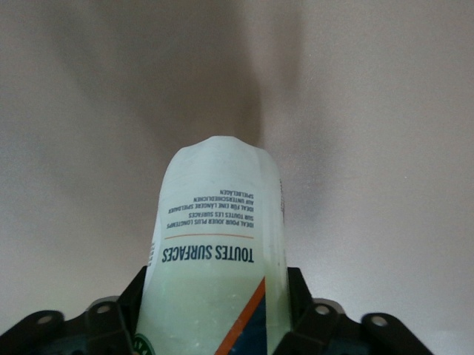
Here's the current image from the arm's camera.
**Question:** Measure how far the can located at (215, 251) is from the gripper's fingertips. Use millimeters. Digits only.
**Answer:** 65

